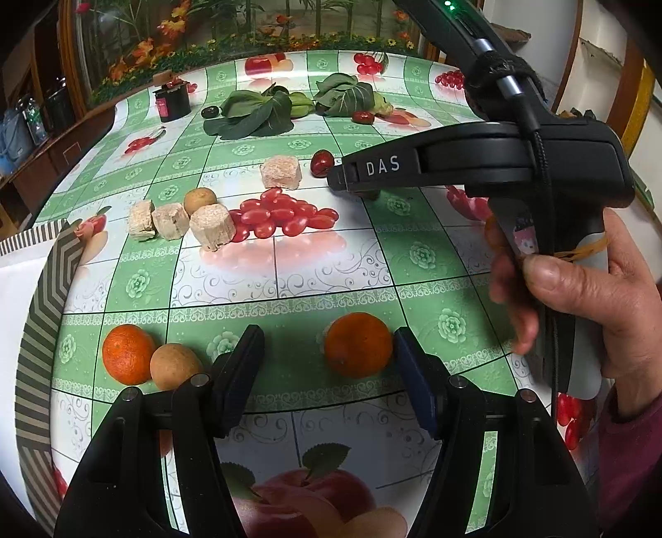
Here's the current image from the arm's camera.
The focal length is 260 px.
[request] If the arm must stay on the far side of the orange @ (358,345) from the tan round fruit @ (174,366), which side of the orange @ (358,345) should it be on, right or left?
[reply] Right.
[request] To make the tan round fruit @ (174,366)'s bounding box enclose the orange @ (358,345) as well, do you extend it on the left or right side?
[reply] Right.
